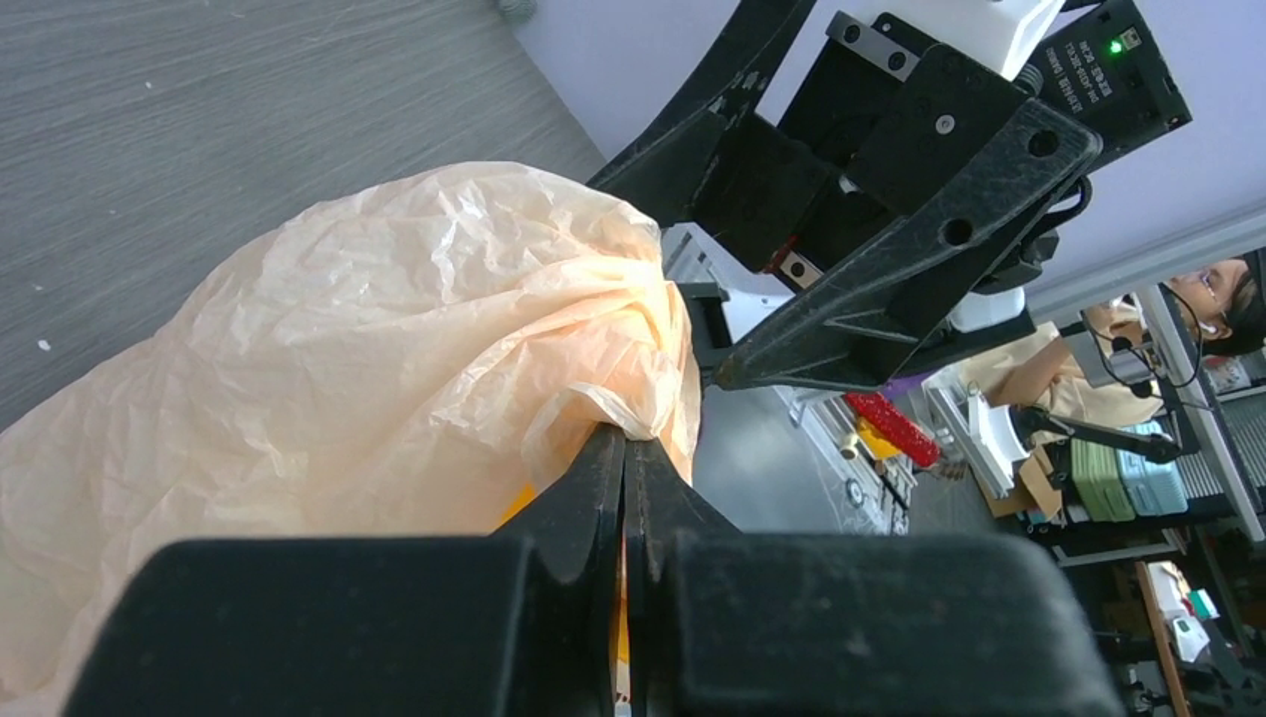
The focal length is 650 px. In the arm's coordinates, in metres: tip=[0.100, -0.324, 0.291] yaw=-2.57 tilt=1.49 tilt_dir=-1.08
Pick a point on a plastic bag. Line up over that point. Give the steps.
Plastic bag: pixel (388, 366)
Going straight down, the gripper lands at: (619, 439)
Error right in the image ≈ -0.047 m
Error up in the image ≈ 0.009 m
Image right, in the arm's axes = (cos(yaw), sin(yaw)) = (cos(-2.57), sin(-2.57)) = (-0.841, -0.541)
Image up, in the arm's axes = (-sin(yaw), cos(yaw)) = (0.541, -0.841)
Move = error right · image right + error up · image up = -0.047 · (-0.841, -0.541) + 0.009 · (0.541, -0.841) = (0.044, 0.018) m
Target = tip + move = (0.100, -0.324) + (0.044, 0.018) = (0.144, -0.306) m
Length of the move = √(0.044² + 0.018²) = 0.048 m
Lined up to begin with (within 0.02 m)? 0.048 ≥ 0.02, so no
